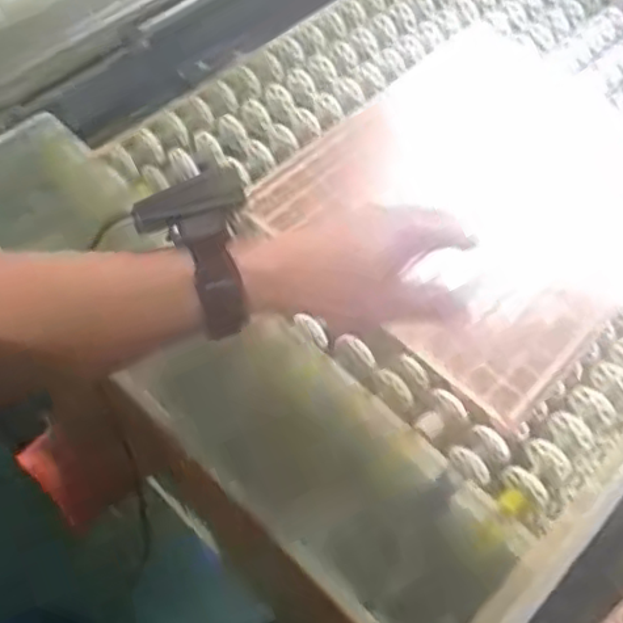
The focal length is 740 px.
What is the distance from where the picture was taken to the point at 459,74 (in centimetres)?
83.2

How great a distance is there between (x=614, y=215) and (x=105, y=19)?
537mm

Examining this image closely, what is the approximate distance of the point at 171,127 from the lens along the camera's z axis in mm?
772

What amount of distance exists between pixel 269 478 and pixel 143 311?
158 millimetres

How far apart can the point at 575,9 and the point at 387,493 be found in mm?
683

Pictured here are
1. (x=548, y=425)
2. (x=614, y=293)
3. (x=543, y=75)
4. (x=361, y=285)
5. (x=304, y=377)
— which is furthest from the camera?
(x=543, y=75)

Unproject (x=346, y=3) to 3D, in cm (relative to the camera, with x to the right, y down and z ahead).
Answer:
(4.2, -37.2, 89.8)

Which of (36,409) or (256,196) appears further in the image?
(256,196)

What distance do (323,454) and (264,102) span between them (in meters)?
0.424

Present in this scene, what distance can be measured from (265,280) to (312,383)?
4.47 inches

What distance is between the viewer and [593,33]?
888 millimetres

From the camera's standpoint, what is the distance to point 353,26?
0.869m

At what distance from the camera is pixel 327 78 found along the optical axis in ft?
2.765

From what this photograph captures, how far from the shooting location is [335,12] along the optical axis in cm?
88.5

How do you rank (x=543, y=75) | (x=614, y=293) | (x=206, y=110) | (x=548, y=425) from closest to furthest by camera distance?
(x=548, y=425), (x=614, y=293), (x=206, y=110), (x=543, y=75)

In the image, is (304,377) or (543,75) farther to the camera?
(543,75)

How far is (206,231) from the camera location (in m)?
0.460

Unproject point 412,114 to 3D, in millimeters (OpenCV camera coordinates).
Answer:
(105, -206, 778)

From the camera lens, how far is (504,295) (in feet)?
2.245

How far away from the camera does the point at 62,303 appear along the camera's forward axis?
0.446 meters

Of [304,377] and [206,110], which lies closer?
[304,377]

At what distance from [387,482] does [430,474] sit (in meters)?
0.032

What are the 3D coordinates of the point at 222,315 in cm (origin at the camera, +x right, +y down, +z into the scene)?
(-5.7, 0.3, 46.9)
